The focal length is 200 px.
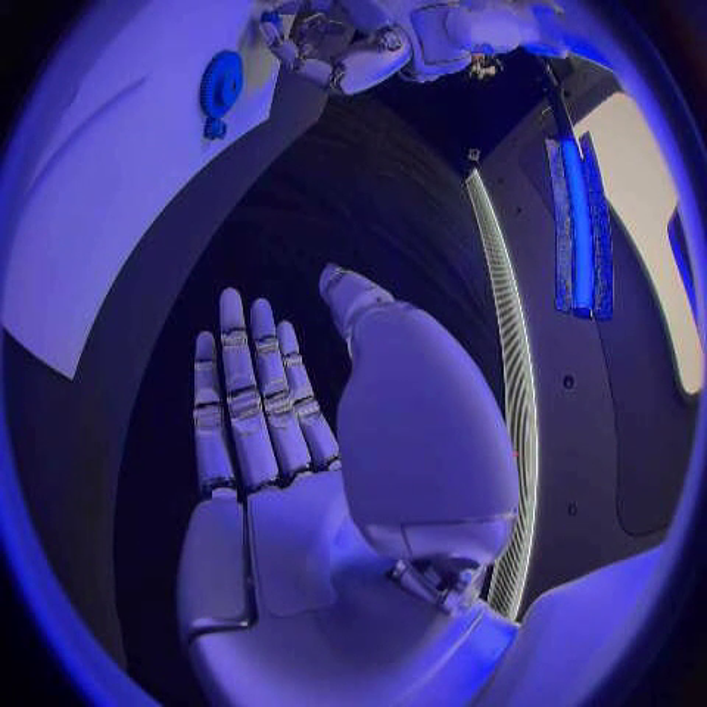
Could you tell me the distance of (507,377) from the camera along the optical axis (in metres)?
1.339

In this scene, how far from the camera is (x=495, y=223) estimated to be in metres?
1.729

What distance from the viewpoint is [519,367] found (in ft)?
4.538

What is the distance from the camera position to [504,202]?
5.282ft
